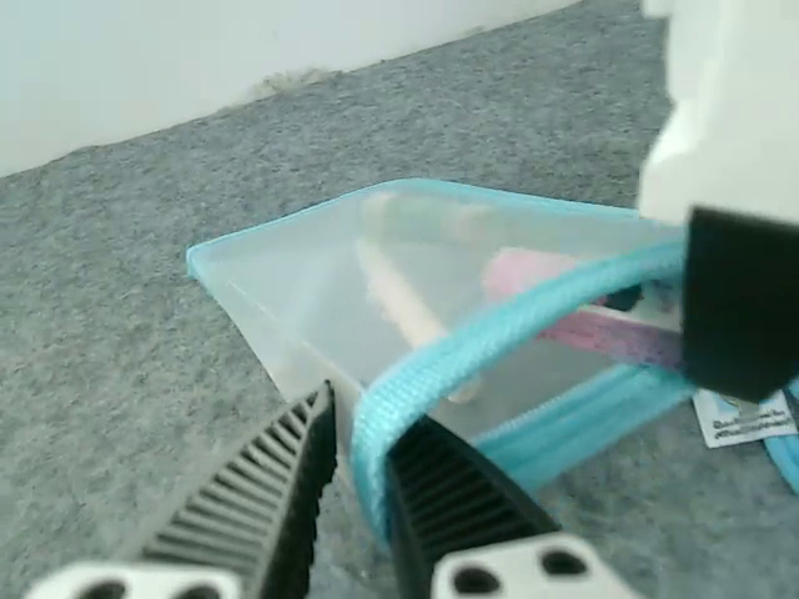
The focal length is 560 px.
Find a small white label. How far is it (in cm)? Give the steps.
Location: (730, 421)
Endpoints: (699, 420), (786, 405)
Size in pixels = √((786 - 699)² + (420 - 405)²) = 88 px
Real size ≈ 3.0 cm
Depth = focal length · real size / size in pixels = 560 · 3.0 / 88 = 19.1 cm
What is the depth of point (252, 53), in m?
0.413
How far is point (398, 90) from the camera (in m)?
0.408
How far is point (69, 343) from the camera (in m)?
0.277
